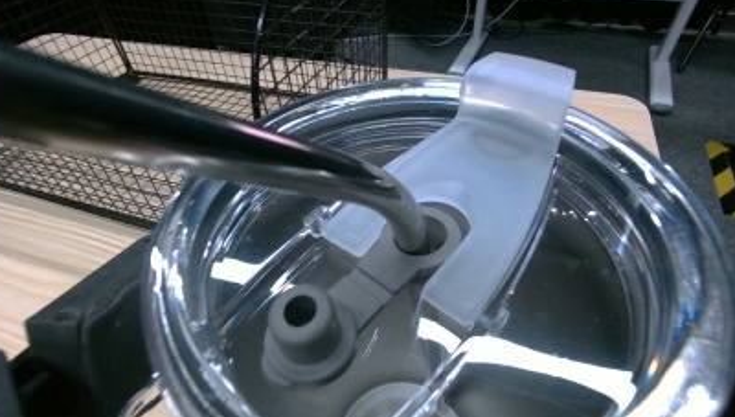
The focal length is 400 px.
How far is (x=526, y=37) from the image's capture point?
6.339 feet

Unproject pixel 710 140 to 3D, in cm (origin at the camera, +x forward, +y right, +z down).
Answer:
(136.8, 117.1, -23.2)

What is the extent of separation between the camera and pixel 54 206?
0.32 meters

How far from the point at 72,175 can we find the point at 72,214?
5.1cm

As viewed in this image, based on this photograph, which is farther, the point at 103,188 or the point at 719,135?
the point at 719,135

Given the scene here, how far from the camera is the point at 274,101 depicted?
0.40m

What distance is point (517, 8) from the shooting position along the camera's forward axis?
6.471ft

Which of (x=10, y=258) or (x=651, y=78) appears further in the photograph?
(x=651, y=78)

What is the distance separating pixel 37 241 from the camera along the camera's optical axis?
0.29 meters

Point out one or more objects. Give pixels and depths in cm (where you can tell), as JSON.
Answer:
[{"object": "basket", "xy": [157, 63], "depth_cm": 48.6}, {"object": "bent metal straw", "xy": [204, 146]}]

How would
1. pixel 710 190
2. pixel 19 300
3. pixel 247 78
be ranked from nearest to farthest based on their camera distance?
pixel 19 300 < pixel 247 78 < pixel 710 190

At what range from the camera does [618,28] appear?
195.2 centimetres

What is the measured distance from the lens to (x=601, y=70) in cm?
168.3

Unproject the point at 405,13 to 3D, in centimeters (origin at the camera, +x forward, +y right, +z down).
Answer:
(181.1, 17.1, -88.5)

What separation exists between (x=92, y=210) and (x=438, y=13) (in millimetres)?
1934

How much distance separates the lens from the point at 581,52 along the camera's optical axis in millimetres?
1799

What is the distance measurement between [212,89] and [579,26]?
211.9 centimetres

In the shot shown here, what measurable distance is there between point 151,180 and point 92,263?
0.08 meters
